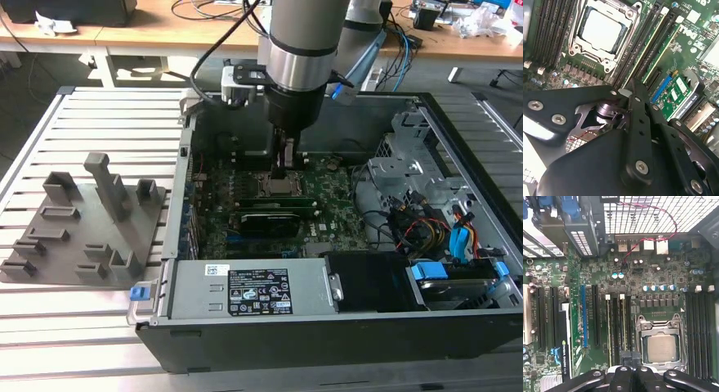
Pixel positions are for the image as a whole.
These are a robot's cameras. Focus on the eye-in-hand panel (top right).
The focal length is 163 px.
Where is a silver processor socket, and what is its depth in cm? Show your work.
Location: (602, 30)
Opposite edges: (573, 23), (630, 39)
Size in the image = √((630 − 573)² + (39 − 23)²) = 59 px
Real size ≈ 7.8 cm
Depth = focal length × real size ÷ size in the image = 163 × 7.8 ÷ 59 = 21.5 cm
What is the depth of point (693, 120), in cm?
27.1
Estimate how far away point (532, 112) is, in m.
0.07
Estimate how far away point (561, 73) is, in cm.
24.9
